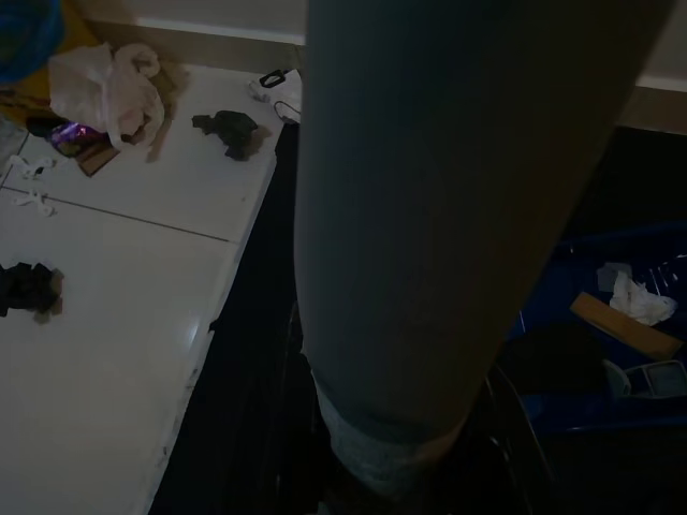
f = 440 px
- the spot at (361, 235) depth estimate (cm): 6.5
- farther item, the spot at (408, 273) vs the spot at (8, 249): spot at (8, 249)
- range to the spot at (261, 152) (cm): 78.6
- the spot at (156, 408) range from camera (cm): 70.0
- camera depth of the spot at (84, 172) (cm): 84.7
